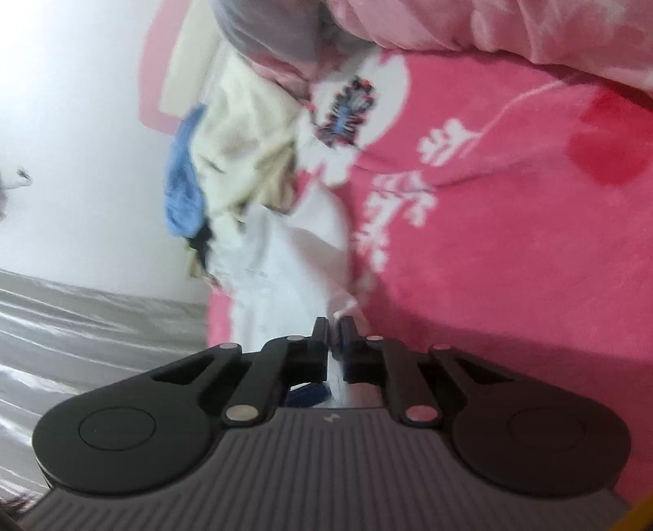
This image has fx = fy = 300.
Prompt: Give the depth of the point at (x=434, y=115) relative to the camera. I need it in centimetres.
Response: 18.9 centimetres

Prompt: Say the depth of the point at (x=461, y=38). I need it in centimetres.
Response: 12.3 centimetres

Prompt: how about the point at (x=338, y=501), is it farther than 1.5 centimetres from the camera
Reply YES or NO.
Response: YES

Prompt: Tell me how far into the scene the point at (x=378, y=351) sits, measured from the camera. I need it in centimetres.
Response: 9.1 centimetres

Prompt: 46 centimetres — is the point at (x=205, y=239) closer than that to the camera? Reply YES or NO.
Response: NO

